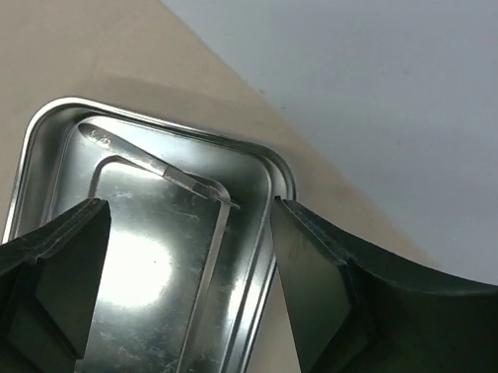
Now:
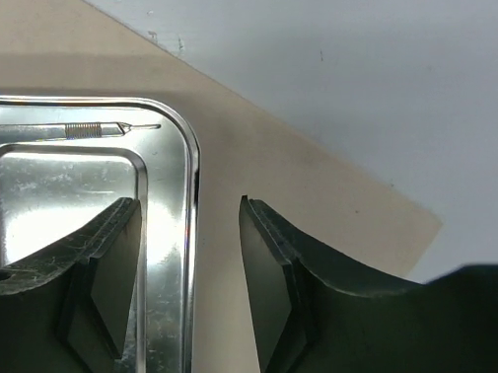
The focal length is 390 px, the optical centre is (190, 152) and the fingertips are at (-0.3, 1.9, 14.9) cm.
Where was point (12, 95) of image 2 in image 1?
[136, 113]
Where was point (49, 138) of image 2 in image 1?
[152, 159]
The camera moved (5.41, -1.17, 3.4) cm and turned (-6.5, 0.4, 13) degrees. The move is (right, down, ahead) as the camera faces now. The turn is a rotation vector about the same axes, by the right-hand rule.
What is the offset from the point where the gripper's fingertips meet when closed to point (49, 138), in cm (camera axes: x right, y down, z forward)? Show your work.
Same point in image 1: (152, 159)
Lens distortion: small
With the camera's turn undone = (152, 159) rotated by (6.5, -0.4, -13) degrees = (147, 124)
Shift in x = 147 - 49 = 98 px
Pixels from centre = 147 - 190 = -43 px
Depth = (focal length * move right - pixels from centre * move ahead) / shift = (390 * 5.41 - (-43) * 3.4) / 98 = (2109.9 - (-146.2)) / 98 = 2256.1 / 98 = 23.0 cm
Right of the camera = (x - centre x) * depth / focal length = (49 - 190) * 23.0 / 390 = -8.3 cm
Down from the camera = (y - centre y) * depth / focal length = (138 - 152) * 23.0 / 390 = -0.8 cm
From the fingertips = (right, down, depth) - fingertips = (-8.3, -0.8, 23.0) - (-0.3, 1.9, 14.9) = (-8.0, -2.7, 8.1) cm
Would closing now pinch that exact spot? no
